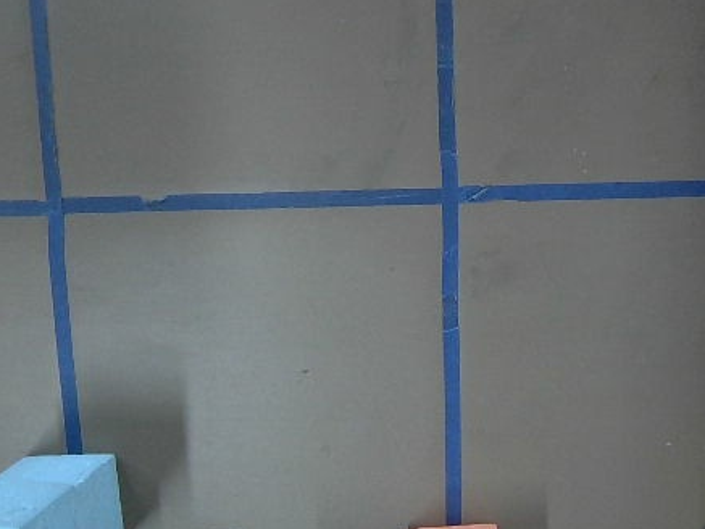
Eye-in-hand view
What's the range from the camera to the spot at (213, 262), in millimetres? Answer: Roughly 477 mm
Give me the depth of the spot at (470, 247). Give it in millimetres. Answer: Roughly 459 mm
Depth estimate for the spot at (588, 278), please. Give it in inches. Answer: Roughly 17.9 in
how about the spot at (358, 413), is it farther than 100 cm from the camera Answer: No
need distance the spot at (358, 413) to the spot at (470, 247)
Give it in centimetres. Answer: Roughly 12.8 cm
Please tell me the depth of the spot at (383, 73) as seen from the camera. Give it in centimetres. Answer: Roughly 45.1 cm
